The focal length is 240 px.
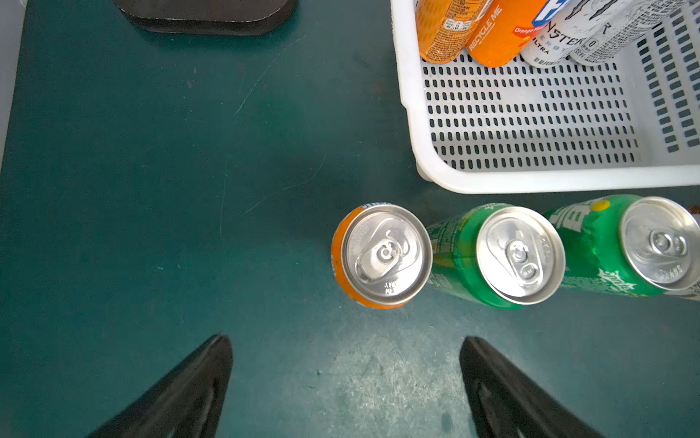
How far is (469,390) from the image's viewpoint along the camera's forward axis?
0.092 meters

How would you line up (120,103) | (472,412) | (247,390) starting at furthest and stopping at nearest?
(120,103), (247,390), (472,412)

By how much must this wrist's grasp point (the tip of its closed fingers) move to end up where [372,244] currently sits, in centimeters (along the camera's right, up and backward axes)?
(1.5, 3.3, -4.8)

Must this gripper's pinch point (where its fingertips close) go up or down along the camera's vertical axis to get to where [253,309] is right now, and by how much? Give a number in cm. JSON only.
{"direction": "down", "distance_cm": 3.9}

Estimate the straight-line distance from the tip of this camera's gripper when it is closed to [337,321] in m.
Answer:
0.155

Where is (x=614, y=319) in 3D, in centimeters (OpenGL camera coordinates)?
(27.5, -10.3, -25.0)

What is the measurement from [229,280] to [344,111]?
210mm

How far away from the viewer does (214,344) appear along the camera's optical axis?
0.090 m

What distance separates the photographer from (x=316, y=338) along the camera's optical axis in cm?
23.9

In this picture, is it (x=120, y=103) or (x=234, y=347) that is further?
(x=120, y=103)

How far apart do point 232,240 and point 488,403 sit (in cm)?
23.9

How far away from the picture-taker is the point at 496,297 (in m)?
0.146

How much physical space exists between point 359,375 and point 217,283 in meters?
0.162

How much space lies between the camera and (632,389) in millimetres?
240

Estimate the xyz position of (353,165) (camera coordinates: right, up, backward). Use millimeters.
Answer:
(8, 48, -270)

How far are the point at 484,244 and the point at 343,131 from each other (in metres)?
0.186

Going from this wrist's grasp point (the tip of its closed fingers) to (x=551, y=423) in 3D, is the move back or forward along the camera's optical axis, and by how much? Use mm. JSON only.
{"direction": "back", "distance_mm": 39}

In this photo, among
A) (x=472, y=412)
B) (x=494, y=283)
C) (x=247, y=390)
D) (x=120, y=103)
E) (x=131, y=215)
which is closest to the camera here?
(x=472, y=412)

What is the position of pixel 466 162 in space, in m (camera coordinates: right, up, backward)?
(0.131, 0.051, -0.269)

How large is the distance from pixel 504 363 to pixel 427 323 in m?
0.182

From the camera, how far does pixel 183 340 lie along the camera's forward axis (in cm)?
23.5

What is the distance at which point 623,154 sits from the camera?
27.9 cm

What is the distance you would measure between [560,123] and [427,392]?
1.027 ft

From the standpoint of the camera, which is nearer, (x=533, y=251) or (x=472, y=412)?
(x=472, y=412)

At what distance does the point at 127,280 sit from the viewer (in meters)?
0.242

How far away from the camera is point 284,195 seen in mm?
262
